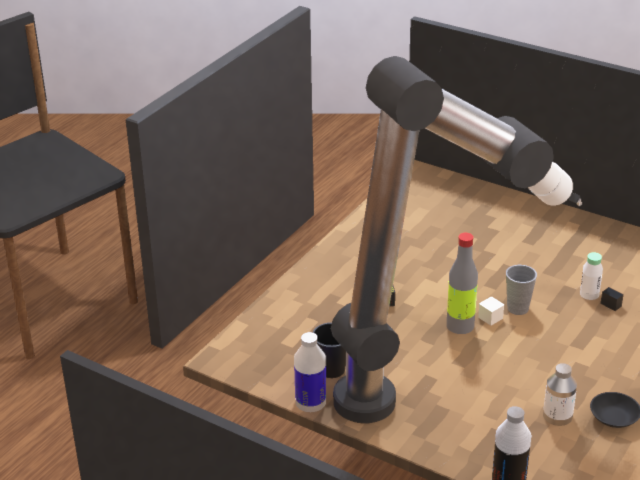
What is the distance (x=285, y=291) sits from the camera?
2792 millimetres

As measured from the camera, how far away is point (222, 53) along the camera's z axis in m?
4.766

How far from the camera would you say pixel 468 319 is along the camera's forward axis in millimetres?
2640

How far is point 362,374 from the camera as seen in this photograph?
2.393m

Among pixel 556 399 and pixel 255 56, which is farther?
pixel 255 56

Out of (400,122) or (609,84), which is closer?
(400,122)

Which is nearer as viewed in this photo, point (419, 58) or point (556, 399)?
point (556, 399)

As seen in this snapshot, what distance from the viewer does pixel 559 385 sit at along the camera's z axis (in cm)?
237.6

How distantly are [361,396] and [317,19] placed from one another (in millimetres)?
2522

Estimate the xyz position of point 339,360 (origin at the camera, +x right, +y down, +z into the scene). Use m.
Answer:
(0.039, 0.243, 2.517)

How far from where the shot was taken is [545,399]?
2.417 meters

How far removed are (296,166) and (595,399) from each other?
183.5 centimetres

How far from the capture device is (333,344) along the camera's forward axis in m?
2.569

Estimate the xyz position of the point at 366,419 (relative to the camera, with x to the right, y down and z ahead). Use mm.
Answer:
(90, 348, 2424)

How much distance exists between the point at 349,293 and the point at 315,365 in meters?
0.409

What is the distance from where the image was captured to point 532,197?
10.171 ft

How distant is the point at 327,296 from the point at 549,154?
738 mm

